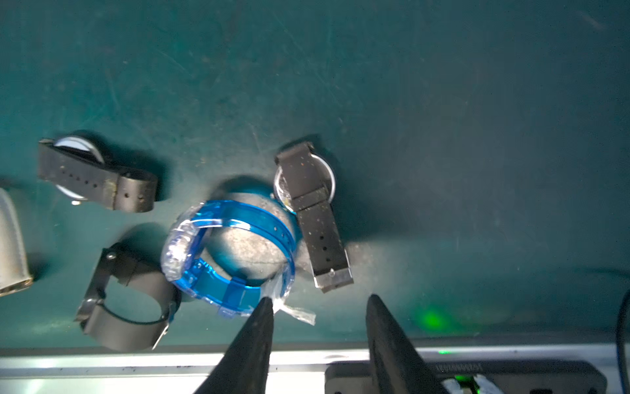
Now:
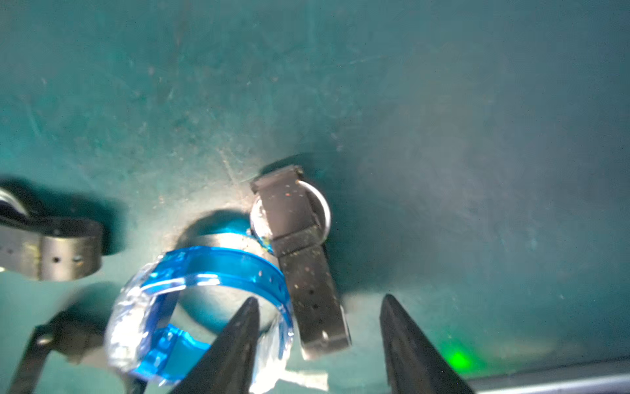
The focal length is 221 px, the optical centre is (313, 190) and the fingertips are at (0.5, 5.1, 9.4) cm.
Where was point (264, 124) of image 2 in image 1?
[287, 107]
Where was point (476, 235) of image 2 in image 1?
[450, 211]
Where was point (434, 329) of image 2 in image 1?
[412, 286]
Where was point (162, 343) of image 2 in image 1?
[194, 269]
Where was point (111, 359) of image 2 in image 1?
[164, 267]
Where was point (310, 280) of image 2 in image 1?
[320, 228]
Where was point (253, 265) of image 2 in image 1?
[269, 221]
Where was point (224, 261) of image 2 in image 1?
[248, 214]
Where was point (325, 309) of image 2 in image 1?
[332, 250]
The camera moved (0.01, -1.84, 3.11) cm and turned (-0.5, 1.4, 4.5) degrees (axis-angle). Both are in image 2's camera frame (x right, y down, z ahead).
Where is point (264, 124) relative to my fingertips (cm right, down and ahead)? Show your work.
Match in image 1: (287, 107)
Lens distortion: small, but non-square pixels can throw off triangulation
Estimated depth ≈ 11.0 cm
Right of the camera ≈ -2.4 cm
Down from the camera ≈ -3.0 cm
From the fingertips = (right, down, depth) - fingertips = (-2.4, -3.0, 11.0) - (0.5, 5.1, 9.4) = (-2.9, -8.1, 1.6) cm
Between the fingers? no
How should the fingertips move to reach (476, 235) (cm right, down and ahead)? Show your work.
Match in image 1: (450, 211)
Lens distortion: small
Corrected for the turn = (450, 211) rotated by (0.5, -1.4, -4.5) degrees = (444, 198)
Disparity in y = 198 - 235 = -37 px
Pixels from centre = 198 - 190 = 8 px
Depth = (focal length * move down - pixels from centre * move ahead) / disparity = (221 * (-1.84) - 8 * 3.11) / (-37) = (-406.64 - 24.88) / (-37) = -431.52 / (-37) = 11.7 cm
Right of the camera = (x - centre x) * depth / focal length = (476 - 313) * 11.7 / 221 = 8.6 cm
Down from the camera = (y - centre y) * depth / focal length = (235 - 190) * 11.7 / 221 = 2.4 cm
From the fingertips = (right, down, depth) - fingertips = (8.6, 2.4, 11.7) - (0.5, 5.1, 9.4) = (8.1, -2.7, 2.3) cm
Between the fingers? no
